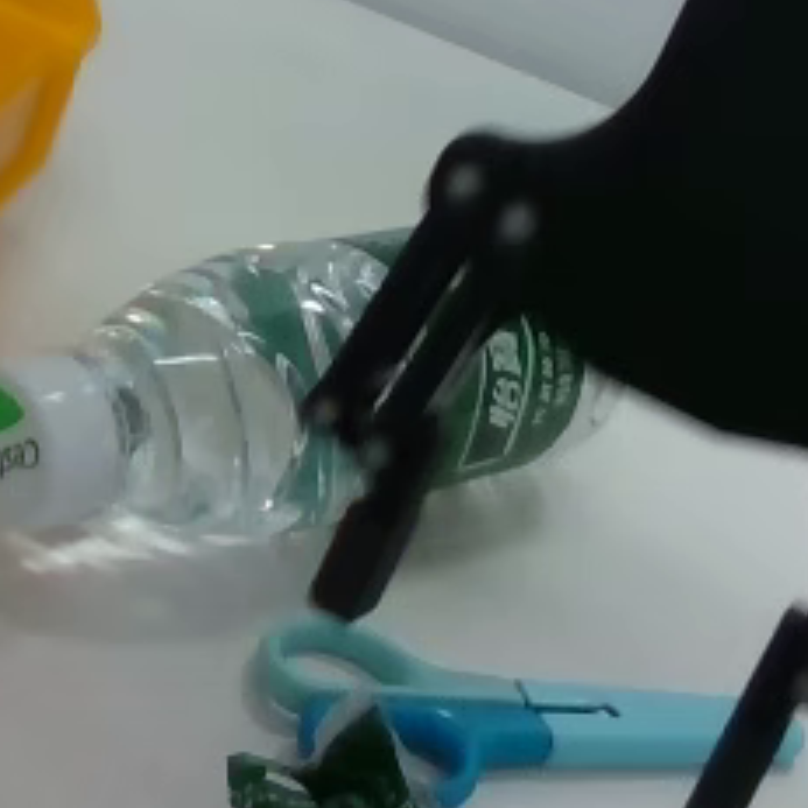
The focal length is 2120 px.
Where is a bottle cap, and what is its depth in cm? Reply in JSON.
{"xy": [33, 438], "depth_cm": 38.4}
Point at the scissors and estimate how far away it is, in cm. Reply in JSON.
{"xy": [470, 718], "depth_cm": 39.7}
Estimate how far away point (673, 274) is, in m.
0.300
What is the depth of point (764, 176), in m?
0.295
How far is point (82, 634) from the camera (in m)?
0.401
